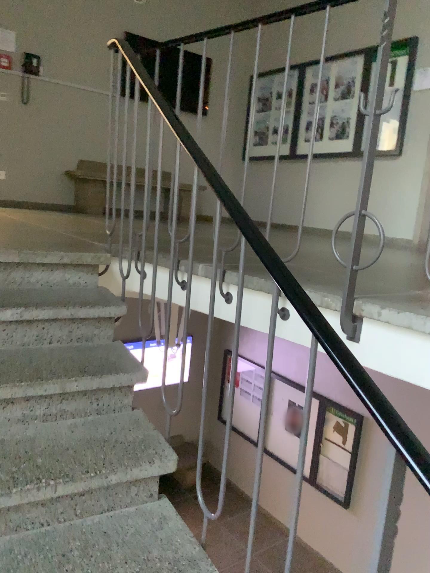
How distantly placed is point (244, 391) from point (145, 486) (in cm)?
51

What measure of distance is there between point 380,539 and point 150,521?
0.78 m

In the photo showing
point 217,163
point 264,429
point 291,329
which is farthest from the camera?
point 217,163

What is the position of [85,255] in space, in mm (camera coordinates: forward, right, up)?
(2100, -567, 110)

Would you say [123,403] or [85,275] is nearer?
[123,403]

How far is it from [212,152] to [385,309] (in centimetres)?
88

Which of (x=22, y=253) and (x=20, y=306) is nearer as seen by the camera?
(x=20, y=306)

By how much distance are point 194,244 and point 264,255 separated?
106cm

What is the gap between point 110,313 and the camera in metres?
1.90

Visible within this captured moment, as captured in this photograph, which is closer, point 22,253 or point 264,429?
point 264,429

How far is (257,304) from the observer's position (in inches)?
73.1

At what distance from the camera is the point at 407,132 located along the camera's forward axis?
4613 mm

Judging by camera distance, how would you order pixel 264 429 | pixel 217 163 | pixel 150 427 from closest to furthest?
pixel 264 429, pixel 150 427, pixel 217 163

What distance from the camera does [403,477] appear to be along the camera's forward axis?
0.78 m

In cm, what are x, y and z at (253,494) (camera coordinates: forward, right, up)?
(113, 9, -51)

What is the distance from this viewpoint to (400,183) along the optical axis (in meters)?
4.83

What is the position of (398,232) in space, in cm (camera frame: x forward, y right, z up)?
(478, 185, 48)

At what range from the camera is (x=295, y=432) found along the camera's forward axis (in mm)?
974

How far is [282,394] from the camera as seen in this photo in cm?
101

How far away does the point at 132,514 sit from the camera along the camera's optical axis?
1.38m

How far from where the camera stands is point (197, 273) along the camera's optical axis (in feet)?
6.76

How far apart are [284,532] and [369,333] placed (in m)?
0.66

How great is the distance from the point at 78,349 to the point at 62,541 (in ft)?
2.19
